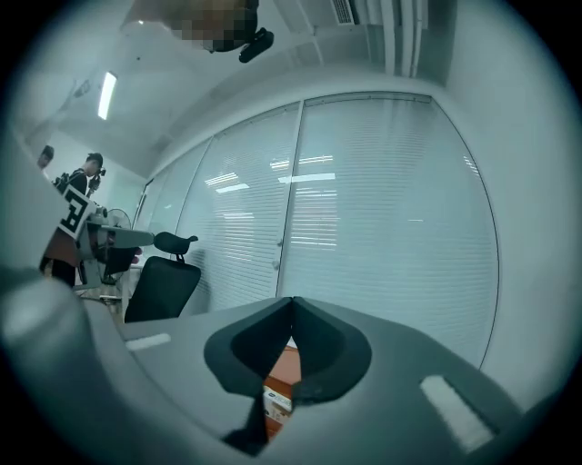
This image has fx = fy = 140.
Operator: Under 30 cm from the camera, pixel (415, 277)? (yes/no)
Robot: no
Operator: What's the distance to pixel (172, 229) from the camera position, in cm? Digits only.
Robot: 110.3
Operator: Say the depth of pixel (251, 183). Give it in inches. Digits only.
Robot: 32.0
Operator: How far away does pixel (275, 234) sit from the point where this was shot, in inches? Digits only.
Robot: 25.9
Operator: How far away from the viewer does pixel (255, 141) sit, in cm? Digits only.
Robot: 92.9
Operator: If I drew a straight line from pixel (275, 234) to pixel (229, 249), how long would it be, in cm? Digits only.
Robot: 31.1
